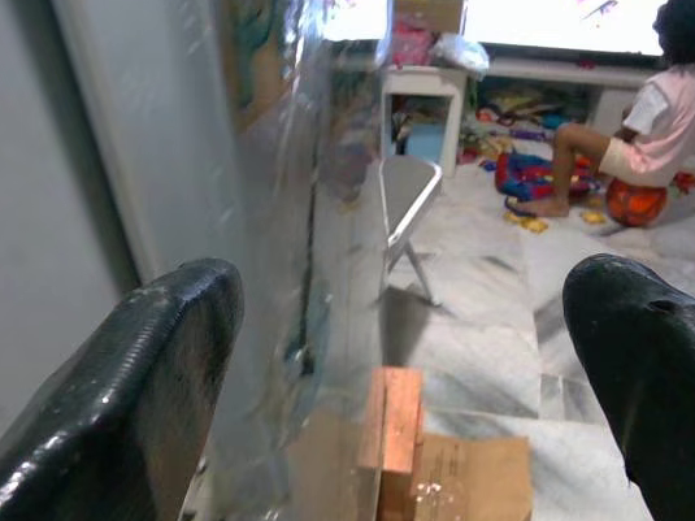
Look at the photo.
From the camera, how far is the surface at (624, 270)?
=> Roughly 8.5 cm.
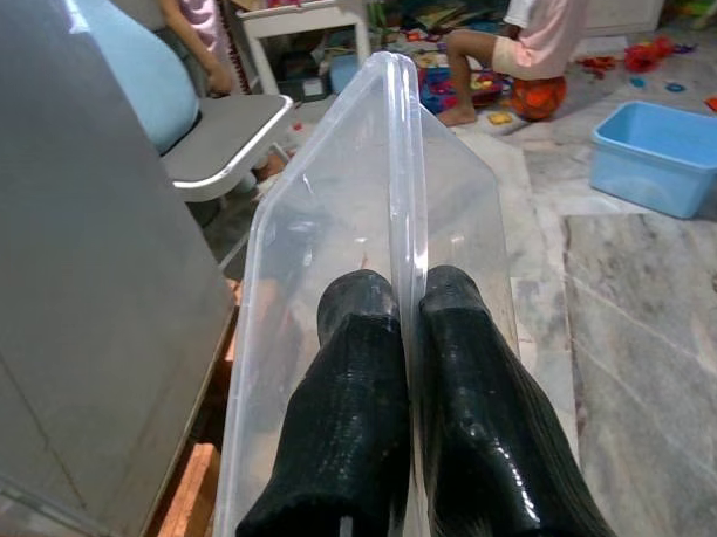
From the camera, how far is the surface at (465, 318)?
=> Roughly 7.2 cm.
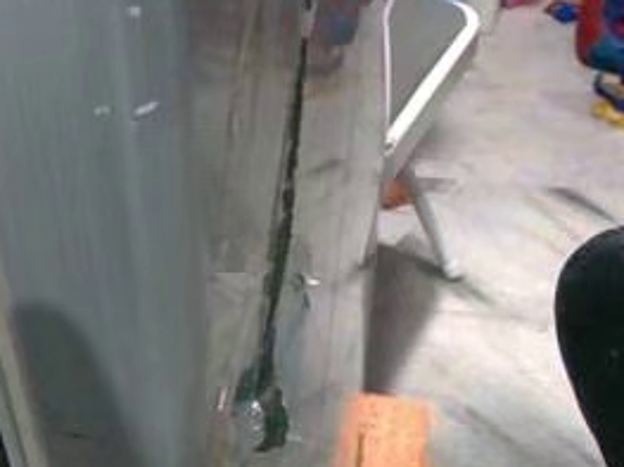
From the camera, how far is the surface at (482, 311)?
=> Roughly 119.5 cm.
